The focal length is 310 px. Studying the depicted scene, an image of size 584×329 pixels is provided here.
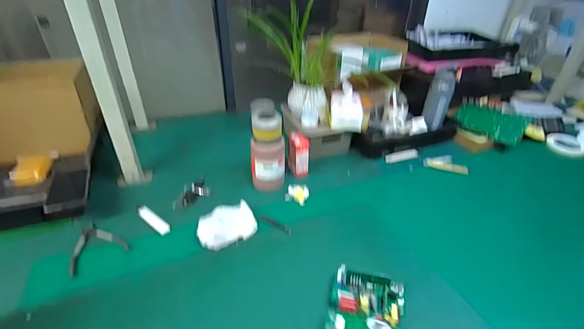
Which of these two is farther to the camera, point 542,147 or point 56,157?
point 542,147

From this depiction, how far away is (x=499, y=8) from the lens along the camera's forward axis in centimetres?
139.8

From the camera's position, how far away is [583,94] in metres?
1.370

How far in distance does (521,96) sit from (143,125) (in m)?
1.505

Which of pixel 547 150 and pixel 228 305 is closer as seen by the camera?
pixel 228 305

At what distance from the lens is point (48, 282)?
557 mm

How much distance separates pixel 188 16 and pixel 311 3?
185.0cm

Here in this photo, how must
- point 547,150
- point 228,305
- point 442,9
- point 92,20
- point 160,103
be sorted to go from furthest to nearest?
point 160,103, point 442,9, point 547,150, point 92,20, point 228,305

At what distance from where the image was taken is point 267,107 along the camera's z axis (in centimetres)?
101.8

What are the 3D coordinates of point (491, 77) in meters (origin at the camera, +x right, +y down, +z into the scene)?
(0.774, -0.338, 1.186)

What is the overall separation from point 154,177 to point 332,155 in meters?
0.528

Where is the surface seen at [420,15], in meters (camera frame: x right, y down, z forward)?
(0.552, -0.638, 1.309)

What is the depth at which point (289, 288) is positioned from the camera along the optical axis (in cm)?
59.1

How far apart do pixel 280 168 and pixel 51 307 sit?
52.3 cm

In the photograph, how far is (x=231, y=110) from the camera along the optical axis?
4.223ft

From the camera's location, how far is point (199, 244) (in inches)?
26.07

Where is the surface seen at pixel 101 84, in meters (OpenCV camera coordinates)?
(-0.433, -0.181, 0.694)

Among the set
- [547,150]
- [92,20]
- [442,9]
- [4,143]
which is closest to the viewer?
[92,20]

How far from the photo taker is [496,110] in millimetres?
1042

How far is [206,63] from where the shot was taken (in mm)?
2513

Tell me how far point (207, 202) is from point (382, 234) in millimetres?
435

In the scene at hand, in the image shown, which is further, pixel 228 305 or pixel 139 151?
pixel 139 151

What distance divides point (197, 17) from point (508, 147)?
224.4cm
